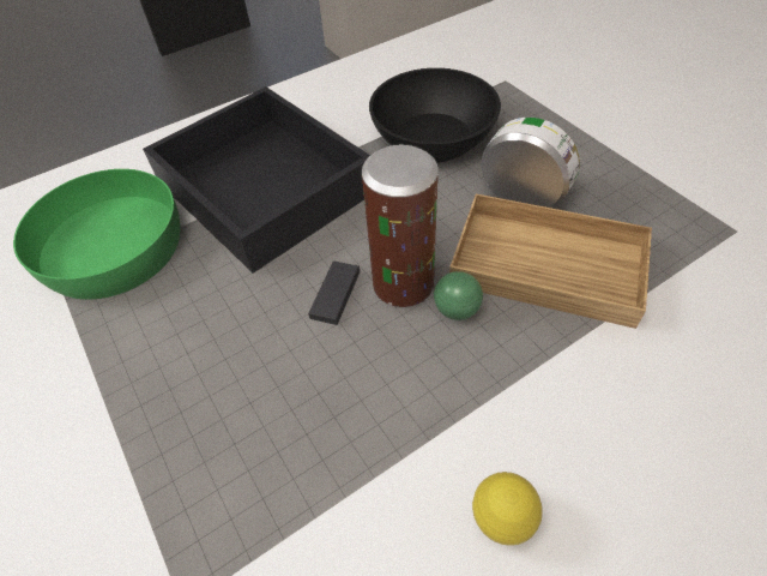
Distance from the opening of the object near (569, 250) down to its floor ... 0.023 metres
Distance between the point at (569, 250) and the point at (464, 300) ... 0.133 metres
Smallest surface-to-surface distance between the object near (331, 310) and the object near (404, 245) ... 0.015 metres
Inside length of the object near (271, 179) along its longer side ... 0.163 metres
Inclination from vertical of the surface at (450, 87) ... 28°
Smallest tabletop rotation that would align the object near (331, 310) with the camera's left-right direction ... 73°
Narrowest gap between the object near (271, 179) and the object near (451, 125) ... 0.035 metres
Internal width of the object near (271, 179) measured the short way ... 0.138 metres
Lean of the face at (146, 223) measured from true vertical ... 90°
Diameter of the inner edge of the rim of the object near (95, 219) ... 0.139 metres
